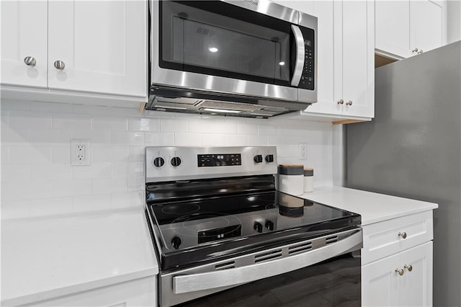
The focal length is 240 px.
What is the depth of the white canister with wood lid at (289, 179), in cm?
158.7
